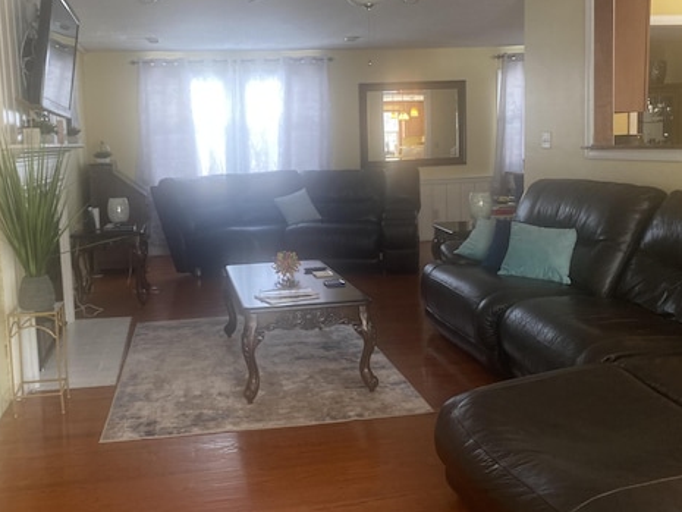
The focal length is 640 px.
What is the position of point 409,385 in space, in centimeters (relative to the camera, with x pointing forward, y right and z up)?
(340, 35, -67)

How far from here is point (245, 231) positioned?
5.96 metres

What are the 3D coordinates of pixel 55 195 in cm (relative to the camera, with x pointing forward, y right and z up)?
(303, -140, 29)

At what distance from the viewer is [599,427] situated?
196 cm

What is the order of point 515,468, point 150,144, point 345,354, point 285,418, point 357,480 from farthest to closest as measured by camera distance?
point 150,144 → point 345,354 → point 285,418 → point 357,480 → point 515,468

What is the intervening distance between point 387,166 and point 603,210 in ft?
12.4

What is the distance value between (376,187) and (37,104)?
3.81m

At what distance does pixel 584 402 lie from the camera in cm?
212

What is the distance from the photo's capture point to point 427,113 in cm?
760

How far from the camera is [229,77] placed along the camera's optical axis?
274 inches

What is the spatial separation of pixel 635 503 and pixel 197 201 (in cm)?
524

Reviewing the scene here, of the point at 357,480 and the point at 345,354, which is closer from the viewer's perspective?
the point at 357,480

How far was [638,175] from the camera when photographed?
3.91 metres

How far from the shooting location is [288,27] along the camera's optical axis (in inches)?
220

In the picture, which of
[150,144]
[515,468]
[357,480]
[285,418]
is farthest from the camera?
[150,144]

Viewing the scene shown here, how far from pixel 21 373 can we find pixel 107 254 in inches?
110

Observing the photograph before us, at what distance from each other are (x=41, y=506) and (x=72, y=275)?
112 inches

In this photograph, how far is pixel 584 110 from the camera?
169 inches

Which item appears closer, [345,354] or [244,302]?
[244,302]

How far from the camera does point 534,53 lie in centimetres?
475

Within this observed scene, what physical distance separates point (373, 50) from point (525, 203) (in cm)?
375

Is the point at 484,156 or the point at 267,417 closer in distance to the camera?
the point at 267,417

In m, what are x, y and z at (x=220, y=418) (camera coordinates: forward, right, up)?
(3.00, -0.56, -0.76)
